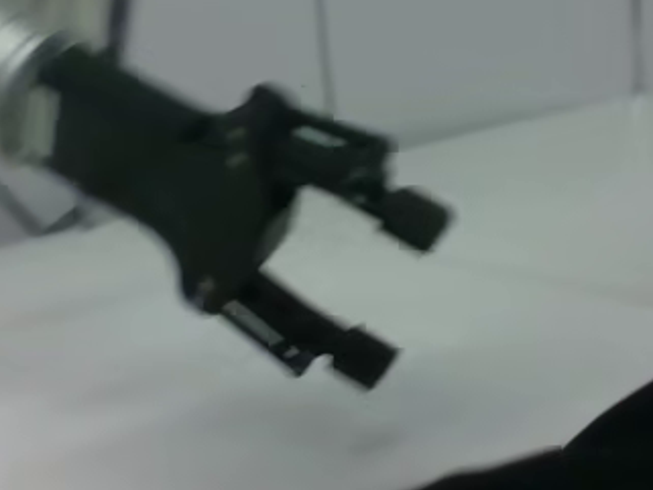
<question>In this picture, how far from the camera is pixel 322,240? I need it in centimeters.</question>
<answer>approximately 79.8 cm</answer>
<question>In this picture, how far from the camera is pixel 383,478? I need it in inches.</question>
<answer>approximately 17.6 in</answer>
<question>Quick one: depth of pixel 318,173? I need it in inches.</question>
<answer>approximately 16.4 in</answer>
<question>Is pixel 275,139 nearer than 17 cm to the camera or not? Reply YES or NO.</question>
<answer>NO</answer>
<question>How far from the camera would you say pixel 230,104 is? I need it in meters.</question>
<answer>approximately 1.022 m</answer>
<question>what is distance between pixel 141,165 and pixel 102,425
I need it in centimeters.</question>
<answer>approximately 14.0 cm</answer>
